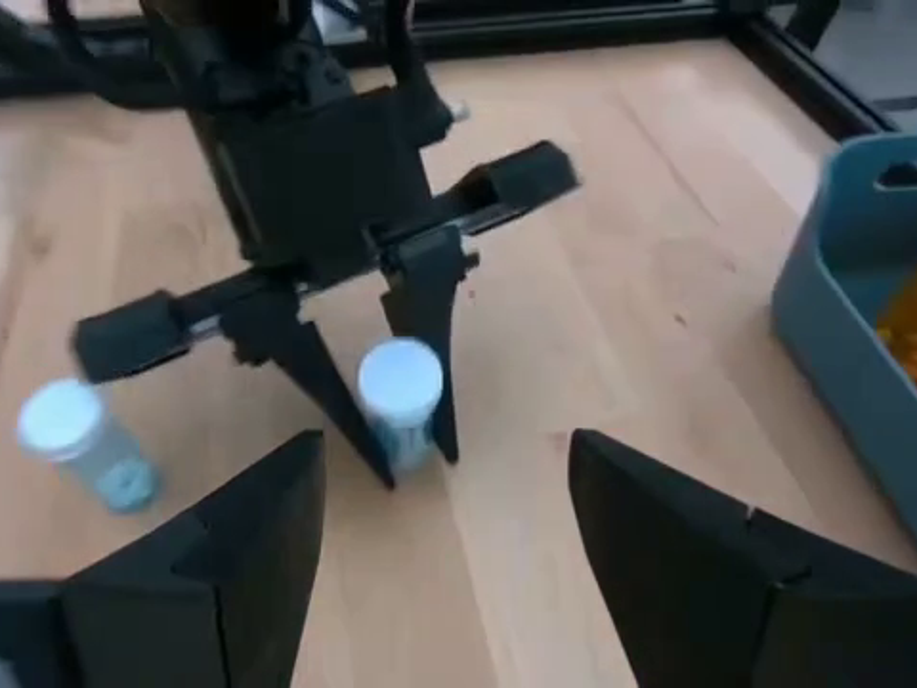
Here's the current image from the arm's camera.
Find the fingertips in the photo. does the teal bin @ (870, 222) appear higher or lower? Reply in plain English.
In the photo, the teal bin @ (870, 222) appears higher than the fingertips.
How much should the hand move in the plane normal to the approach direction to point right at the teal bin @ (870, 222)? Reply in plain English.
Shift it 21.3cm to the right and 1.0cm up.
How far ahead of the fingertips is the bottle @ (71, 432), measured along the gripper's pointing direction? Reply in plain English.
The bottle @ (71, 432): 7.4cm.
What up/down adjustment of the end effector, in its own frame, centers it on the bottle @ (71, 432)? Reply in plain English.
Move 3.6cm down.
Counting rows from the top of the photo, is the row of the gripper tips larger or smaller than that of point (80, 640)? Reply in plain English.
The row number is smaller for the gripper tips.
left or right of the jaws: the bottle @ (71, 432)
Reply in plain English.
Easy: left.
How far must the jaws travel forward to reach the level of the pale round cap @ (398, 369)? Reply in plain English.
Approximately 8.4cm.
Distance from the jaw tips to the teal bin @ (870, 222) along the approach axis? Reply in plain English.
19.1cm more.
